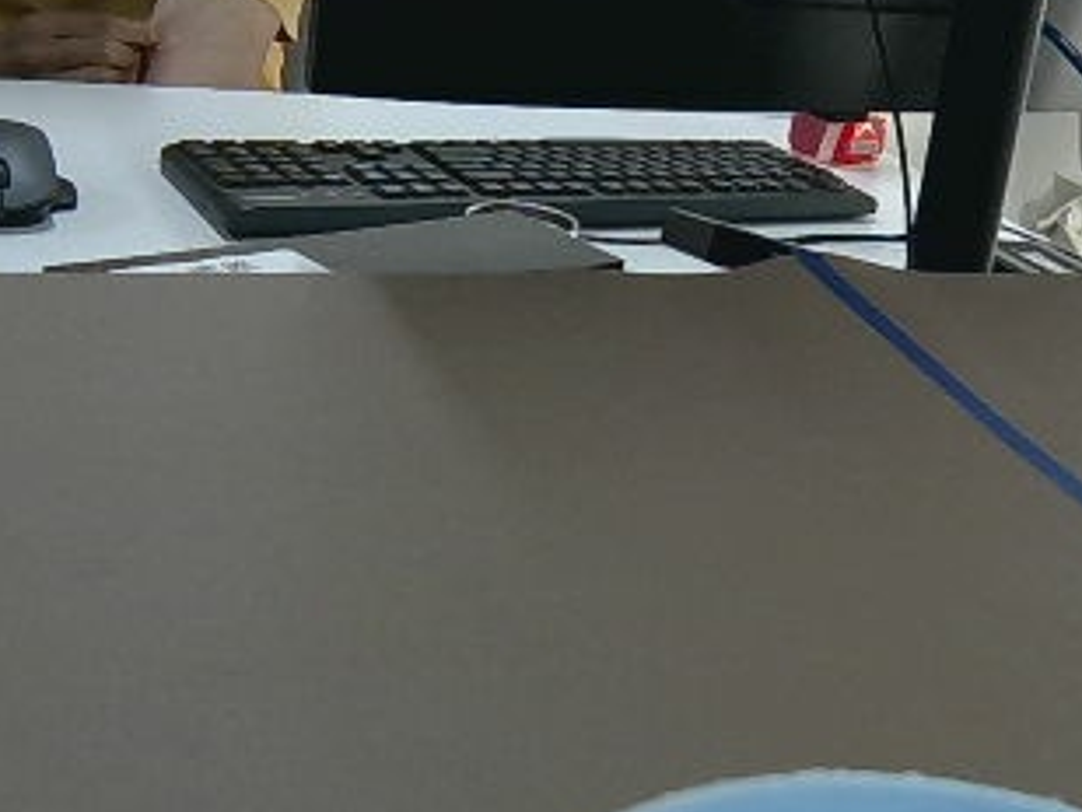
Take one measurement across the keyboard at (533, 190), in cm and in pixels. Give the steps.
Physical span ≈ 43.5 cm
Opposite edges: (180, 190), (859, 190)
Span in the image = 859 - 180 = 679 px
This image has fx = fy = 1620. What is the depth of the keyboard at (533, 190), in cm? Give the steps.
Distance = focal length × physical span / span in the image = 1620 × 43.5 / 679 = 103.8 cm
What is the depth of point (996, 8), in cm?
67.8
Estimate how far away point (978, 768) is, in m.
0.335
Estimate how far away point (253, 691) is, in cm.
32.2
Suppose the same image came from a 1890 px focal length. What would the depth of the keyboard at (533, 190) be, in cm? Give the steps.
Distance = focal length × physical span / span in the image = 1890 × 43.5 / 679 = 121.1 cm
